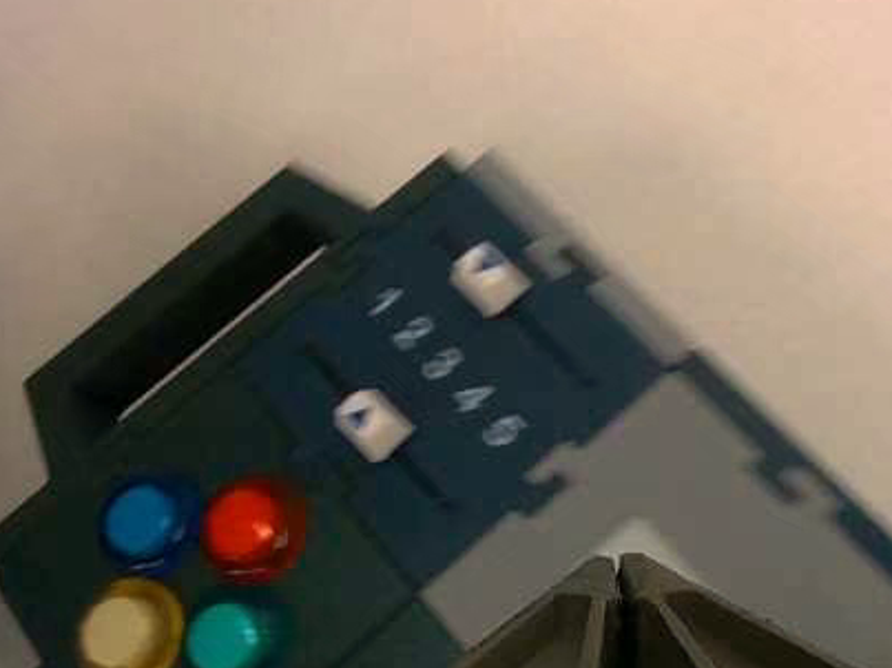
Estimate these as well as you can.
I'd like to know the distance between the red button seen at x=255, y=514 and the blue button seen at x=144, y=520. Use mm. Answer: ~36 millimetres
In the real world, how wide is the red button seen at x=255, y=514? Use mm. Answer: Roughly 29 millimetres.
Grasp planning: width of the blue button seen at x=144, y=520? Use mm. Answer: My estimate is 25 millimetres.
